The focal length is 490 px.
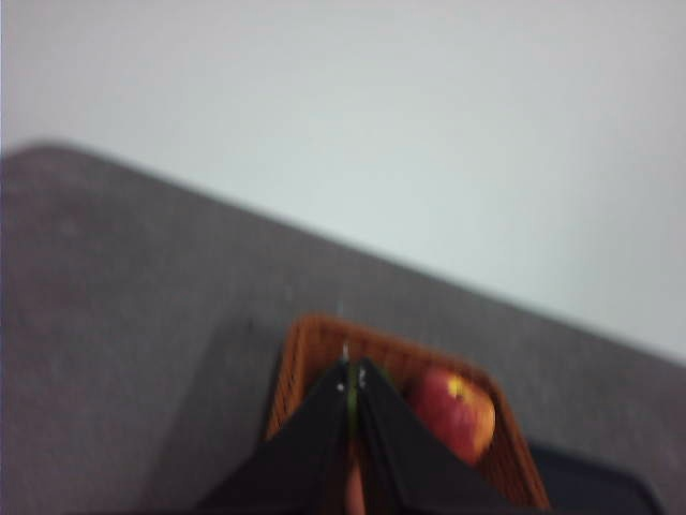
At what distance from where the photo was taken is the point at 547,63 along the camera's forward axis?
651 mm

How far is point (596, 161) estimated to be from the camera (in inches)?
27.62

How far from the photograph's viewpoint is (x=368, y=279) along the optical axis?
683 mm

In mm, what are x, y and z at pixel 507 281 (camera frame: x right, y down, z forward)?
(243, 40, 787)

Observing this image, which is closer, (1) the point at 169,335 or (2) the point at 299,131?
(1) the point at 169,335

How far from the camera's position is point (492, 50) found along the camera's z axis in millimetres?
645

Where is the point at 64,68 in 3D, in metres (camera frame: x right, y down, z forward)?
(-0.389, -0.251, 0.651)

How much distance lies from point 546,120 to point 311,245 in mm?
373

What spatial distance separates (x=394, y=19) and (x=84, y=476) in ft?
1.939

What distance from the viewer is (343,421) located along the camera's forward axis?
99 mm

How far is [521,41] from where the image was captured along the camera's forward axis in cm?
64.0

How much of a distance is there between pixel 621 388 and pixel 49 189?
0.780 m

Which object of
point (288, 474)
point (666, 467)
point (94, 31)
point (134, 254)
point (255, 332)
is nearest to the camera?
point (288, 474)

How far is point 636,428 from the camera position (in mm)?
607

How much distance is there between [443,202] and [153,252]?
408 mm

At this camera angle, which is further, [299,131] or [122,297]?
[299,131]

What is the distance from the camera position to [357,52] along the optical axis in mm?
644

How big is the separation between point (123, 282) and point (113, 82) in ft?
1.103

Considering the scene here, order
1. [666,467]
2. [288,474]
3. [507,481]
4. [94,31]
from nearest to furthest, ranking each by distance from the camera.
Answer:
[288,474] → [507,481] → [666,467] → [94,31]

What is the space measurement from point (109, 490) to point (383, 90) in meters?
0.552

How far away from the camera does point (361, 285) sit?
0.655m

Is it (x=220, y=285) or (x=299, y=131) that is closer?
(x=220, y=285)

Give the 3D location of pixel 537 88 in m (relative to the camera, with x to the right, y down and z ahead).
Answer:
(0.245, -0.228, 0.663)
